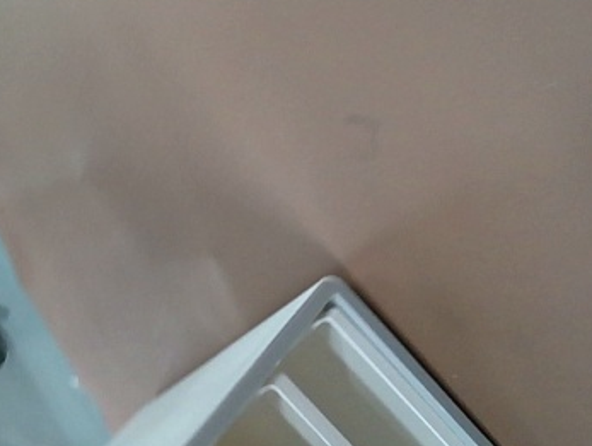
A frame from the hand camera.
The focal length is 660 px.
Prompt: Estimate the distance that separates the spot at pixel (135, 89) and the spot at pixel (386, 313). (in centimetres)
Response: The distance of the spot at pixel (135, 89) from the spot at pixel (386, 313) is about 23.4 cm.

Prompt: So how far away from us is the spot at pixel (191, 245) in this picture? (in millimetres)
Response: From the lens, the spot at pixel (191, 245) is about 522 mm away.

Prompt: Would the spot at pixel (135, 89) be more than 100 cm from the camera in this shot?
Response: no

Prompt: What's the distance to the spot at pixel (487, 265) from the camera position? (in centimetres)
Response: The spot at pixel (487, 265) sits 38.9 cm from the camera.

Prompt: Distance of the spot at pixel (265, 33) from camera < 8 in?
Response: no

